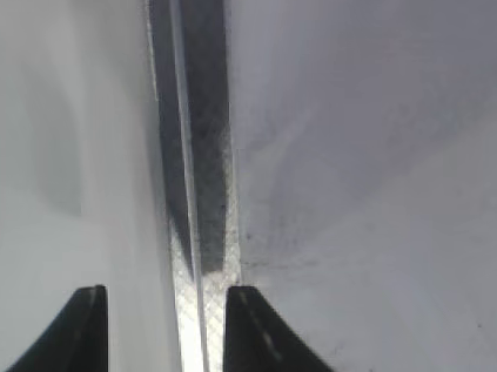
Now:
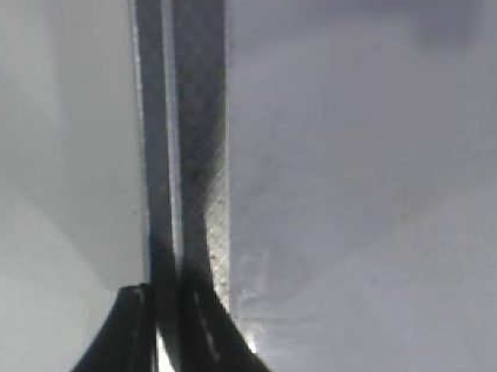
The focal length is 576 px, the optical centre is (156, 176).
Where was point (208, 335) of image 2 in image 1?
on the gripper
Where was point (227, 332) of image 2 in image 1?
on the gripper
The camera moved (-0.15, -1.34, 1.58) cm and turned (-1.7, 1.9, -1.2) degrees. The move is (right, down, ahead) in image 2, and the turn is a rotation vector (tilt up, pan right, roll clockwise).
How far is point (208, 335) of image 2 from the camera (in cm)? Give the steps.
Match in image 1: it moves with the camera, so can't triangulate
Depth by eye ≈ 9.4 cm
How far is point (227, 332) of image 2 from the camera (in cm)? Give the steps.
Match in image 1: it moves with the camera, so can't triangulate
Depth by eye ≈ 9.6 cm
